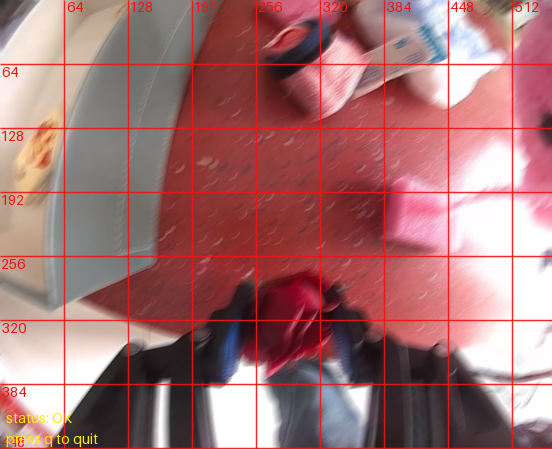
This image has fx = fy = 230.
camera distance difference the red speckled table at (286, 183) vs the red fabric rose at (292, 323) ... 7.1 centimeters
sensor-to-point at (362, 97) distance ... 16.2 centimeters
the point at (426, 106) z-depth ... 16.9 centimeters
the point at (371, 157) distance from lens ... 16.2 centimeters
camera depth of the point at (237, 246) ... 15.2 centimeters
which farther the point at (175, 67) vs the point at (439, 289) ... the point at (439, 289)
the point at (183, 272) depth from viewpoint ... 14.8 centimeters
